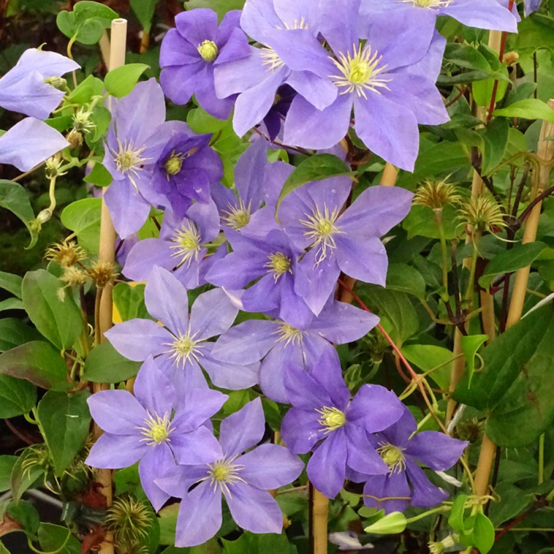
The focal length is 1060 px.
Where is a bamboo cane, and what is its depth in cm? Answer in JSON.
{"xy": [485, 294], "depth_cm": 80.8}
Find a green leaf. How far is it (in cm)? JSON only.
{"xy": [64, 425], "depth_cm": 82.1}
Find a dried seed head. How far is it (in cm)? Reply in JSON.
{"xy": [482, 214], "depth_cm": 76.1}
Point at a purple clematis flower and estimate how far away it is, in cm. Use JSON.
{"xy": [291, 343], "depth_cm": 78.0}
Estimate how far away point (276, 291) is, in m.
0.750
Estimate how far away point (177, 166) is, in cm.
77.5
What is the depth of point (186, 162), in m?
0.775
